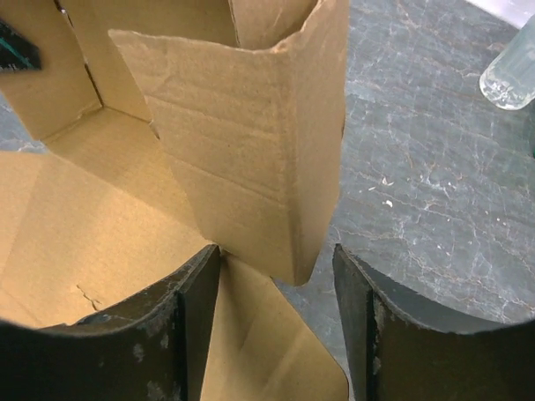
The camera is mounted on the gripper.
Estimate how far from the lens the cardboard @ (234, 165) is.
about 0.11m
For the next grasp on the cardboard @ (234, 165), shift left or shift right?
left
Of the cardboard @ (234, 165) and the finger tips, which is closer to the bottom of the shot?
the finger tips
